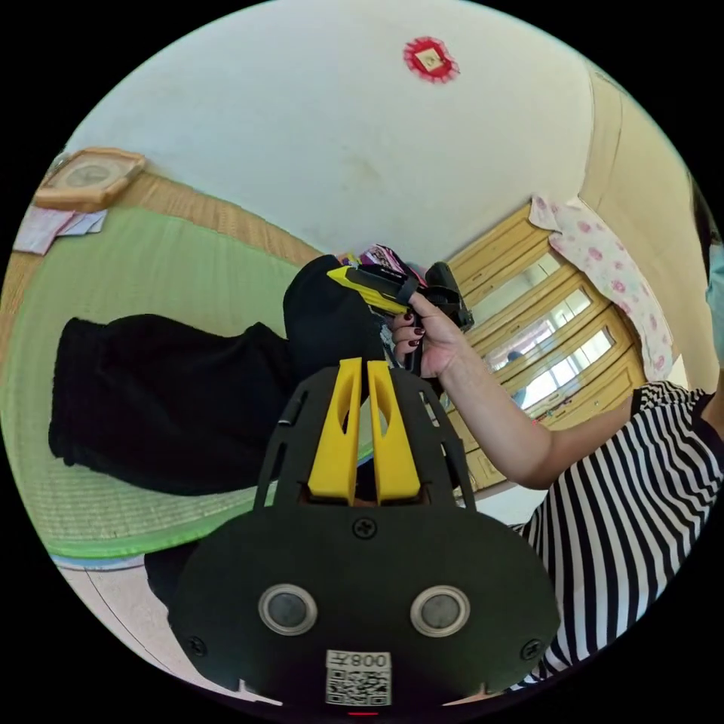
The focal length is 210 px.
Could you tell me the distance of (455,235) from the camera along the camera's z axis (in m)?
1.500

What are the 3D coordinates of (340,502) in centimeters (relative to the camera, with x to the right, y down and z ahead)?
(-0.8, 4.4, 6.1)

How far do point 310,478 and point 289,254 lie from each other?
0.982m

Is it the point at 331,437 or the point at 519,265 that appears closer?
the point at 331,437

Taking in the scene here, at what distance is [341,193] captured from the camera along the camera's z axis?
33.76 inches

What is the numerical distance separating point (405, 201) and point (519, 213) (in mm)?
1294

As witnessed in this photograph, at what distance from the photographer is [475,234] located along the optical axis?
5.114ft

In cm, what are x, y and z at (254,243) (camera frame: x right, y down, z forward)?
(-41.8, -47.3, 64.8)

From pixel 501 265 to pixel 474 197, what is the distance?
0.633m

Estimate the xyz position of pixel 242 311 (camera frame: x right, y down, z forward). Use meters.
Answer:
(-0.306, -0.142, 0.462)

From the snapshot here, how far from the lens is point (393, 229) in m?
1.235

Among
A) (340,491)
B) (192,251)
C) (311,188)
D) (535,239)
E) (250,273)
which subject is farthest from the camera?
(535,239)

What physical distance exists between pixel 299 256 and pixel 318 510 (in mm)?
1067

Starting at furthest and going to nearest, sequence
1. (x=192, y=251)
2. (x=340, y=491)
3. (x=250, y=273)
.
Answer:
1. (x=250, y=273)
2. (x=192, y=251)
3. (x=340, y=491)

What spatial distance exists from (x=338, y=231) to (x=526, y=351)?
1716 mm

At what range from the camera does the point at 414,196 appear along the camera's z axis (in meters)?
1.030

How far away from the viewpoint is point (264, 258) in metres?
0.651

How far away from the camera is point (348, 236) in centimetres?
114.5

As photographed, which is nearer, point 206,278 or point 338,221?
point 206,278

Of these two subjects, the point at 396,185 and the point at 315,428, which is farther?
the point at 396,185

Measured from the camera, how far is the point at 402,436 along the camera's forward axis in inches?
3.10

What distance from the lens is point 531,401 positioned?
4.953 feet
